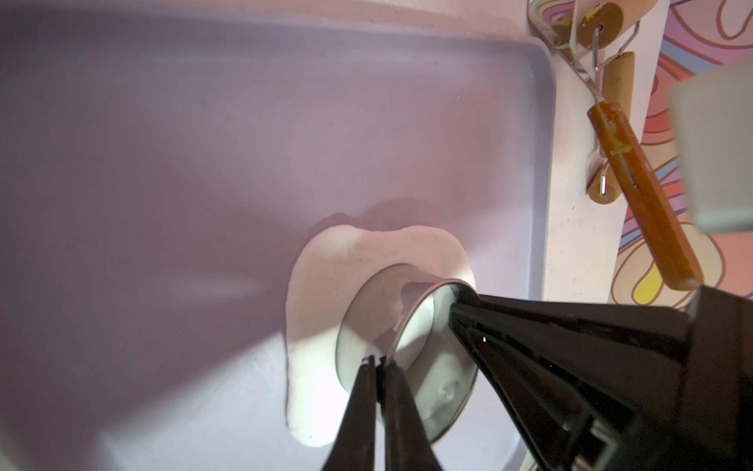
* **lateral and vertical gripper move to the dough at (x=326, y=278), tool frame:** Left by 2.2 cm, up by 2.1 cm.
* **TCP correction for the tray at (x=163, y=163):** Left by 6.0 cm, up by 7.0 cm.
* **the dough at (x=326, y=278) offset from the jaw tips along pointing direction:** 3.0 cm.
